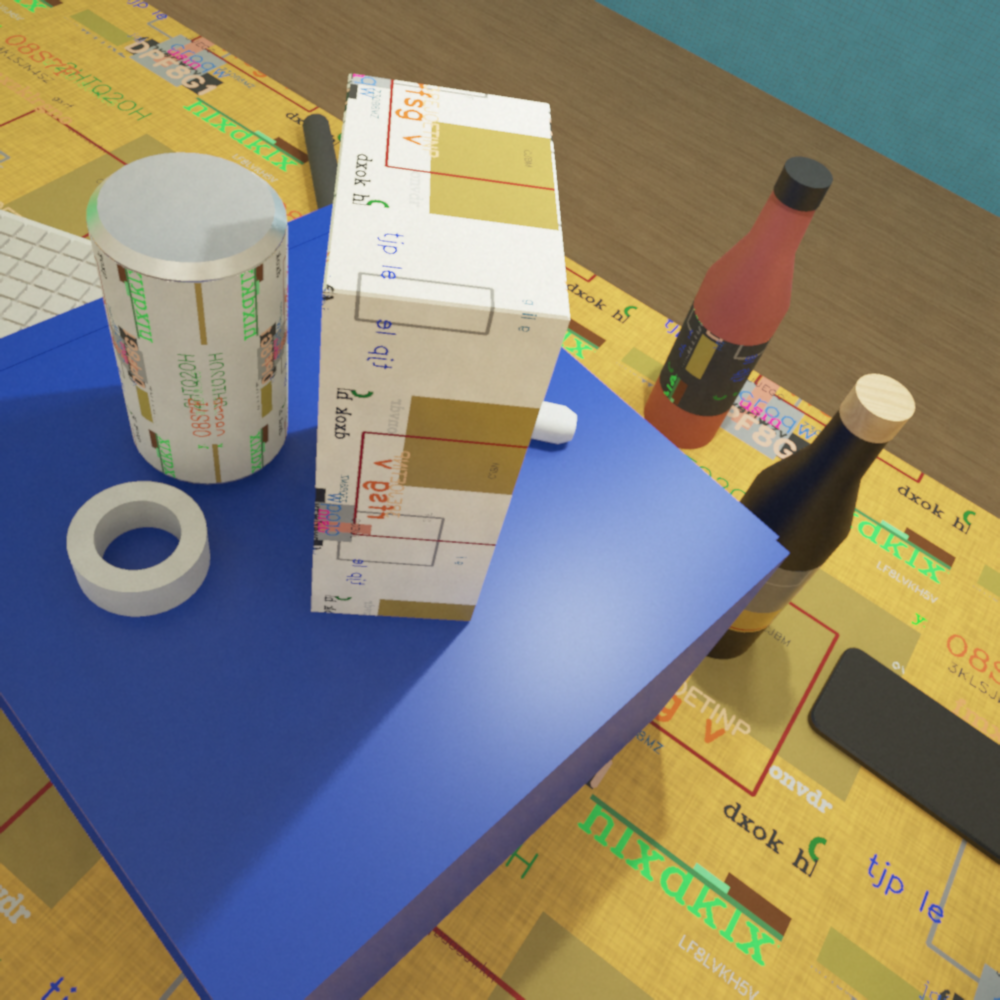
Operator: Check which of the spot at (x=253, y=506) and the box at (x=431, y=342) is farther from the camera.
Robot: the spot at (x=253, y=506)
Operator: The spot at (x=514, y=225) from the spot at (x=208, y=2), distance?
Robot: about 260.6 centimeters
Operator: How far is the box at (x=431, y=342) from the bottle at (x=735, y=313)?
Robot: about 40.8 centimeters
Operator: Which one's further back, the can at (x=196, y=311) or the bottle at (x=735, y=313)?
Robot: the bottle
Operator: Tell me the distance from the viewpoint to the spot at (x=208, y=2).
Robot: about 243.9 centimeters
